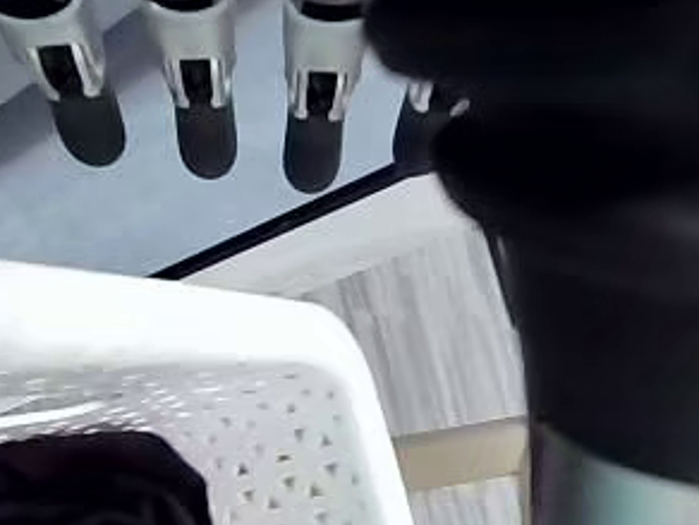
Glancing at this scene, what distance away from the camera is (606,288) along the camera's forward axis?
0.068m

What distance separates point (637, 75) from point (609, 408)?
3.6cm

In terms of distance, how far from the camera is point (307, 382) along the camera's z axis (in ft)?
0.797

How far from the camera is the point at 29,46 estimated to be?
0.147m

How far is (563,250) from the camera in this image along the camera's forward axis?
6.6 cm

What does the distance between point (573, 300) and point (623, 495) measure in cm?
2.5

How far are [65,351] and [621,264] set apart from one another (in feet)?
0.291

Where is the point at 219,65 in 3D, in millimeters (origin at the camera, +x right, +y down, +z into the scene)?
(-31, -46, 172)

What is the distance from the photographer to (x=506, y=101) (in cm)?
6.3

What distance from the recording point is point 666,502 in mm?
78

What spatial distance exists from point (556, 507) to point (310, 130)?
13.2 cm

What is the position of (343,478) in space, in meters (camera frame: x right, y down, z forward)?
(-0.002, 0.073, 0.244)

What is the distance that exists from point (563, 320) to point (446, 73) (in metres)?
0.027

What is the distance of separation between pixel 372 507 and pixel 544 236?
0.194 meters

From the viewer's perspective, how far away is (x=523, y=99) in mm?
61

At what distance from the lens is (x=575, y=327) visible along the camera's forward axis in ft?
0.239

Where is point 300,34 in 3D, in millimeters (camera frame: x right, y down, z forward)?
(-13, -59, 193)

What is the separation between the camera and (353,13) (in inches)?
7.37
